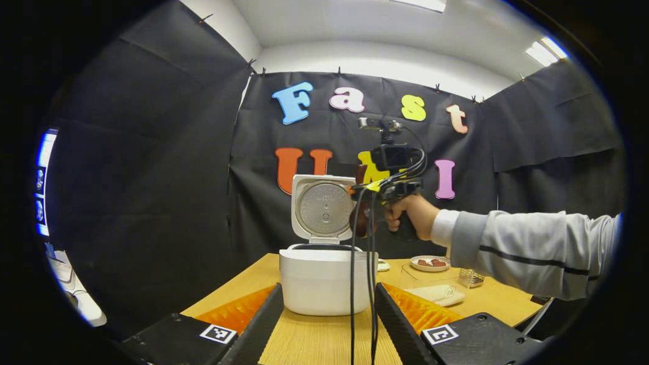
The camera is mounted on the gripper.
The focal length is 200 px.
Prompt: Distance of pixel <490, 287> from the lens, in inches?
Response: 14.4 in.

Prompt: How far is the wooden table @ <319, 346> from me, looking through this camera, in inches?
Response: 9.1 in.

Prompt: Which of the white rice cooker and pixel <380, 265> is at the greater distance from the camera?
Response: Pixel <380, 265>.

